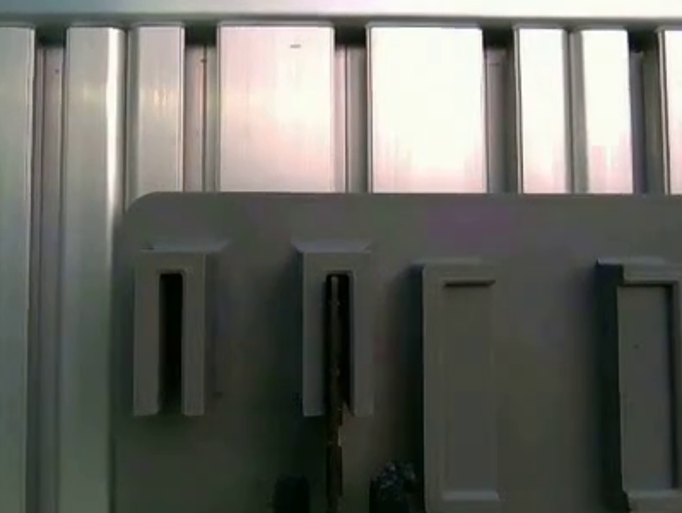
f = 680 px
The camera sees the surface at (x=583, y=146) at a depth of 18.3 cm.
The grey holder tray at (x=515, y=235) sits 17.4 cm from the camera.
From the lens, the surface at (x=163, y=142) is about 17.1 cm away.
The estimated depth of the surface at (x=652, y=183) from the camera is 18.6 cm.
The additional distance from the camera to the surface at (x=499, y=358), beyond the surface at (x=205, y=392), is 2.6 cm.
